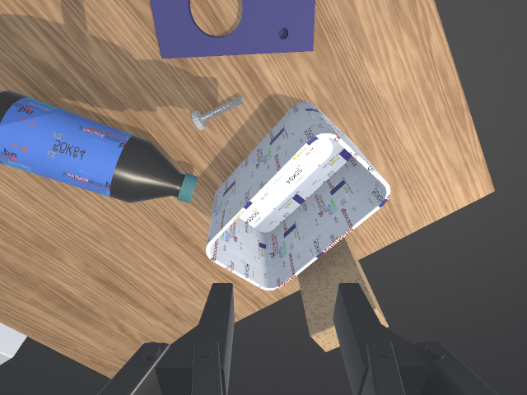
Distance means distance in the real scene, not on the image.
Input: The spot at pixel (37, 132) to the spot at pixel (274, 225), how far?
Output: roughly 26.2cm
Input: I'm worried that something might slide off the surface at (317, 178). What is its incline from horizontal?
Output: roughly 0 deg
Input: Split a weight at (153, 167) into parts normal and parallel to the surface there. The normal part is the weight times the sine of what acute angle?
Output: roughly 34 deg
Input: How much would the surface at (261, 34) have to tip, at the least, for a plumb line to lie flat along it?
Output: roughly 90 deg
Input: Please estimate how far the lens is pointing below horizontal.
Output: roughly 58 deg
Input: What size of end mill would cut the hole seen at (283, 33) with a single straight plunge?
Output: roughly 0.9cm
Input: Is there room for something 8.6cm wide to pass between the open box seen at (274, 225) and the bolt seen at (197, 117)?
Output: nope
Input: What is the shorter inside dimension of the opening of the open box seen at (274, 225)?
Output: roughly 8.8cm
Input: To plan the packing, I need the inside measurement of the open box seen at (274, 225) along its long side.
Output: roughly 15.7cm
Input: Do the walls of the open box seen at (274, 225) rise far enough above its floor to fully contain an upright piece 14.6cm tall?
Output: nope
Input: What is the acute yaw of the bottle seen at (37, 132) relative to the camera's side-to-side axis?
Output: roughly 24 deg
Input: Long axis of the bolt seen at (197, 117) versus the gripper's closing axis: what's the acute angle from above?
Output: roughly 25 deg
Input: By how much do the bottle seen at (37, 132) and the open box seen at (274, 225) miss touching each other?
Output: roughly 2.6cm
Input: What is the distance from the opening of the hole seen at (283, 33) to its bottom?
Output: roughly 1.1cm
